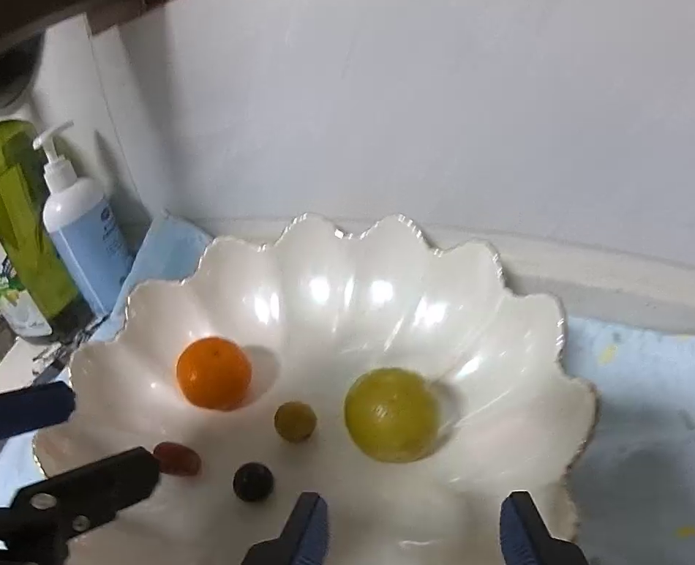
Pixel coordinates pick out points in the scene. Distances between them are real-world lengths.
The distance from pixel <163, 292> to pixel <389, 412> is 18cm.
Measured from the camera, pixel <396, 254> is 29cm away.
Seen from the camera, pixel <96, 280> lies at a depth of 36cm.
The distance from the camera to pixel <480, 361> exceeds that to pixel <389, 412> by 4cm.
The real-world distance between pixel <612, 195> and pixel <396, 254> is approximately 14cm.
